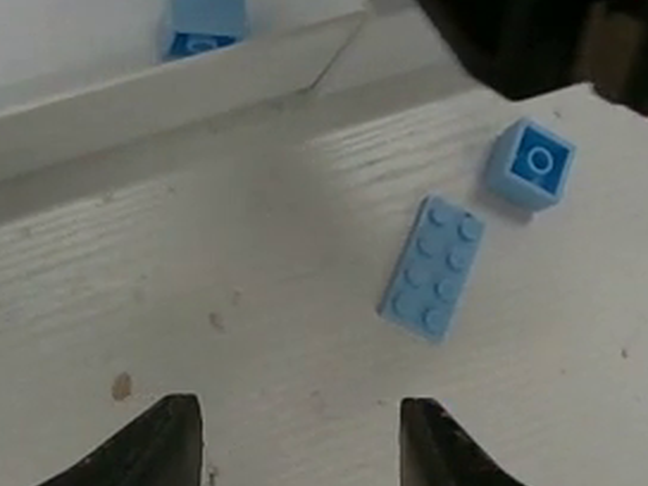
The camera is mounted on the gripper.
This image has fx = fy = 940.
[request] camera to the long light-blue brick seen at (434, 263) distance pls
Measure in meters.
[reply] ~0.219 meters
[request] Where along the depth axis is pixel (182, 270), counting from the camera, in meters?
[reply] ~0.203 meters
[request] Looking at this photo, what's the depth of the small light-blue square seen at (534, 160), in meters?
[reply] ~0.227 meters
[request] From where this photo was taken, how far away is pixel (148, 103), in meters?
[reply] ~0.184 meters
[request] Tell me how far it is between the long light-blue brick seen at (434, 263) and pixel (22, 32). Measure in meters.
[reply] ~0.103 meters
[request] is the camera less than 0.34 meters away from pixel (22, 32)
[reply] Yes
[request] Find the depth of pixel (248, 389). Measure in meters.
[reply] ~0.202 meters
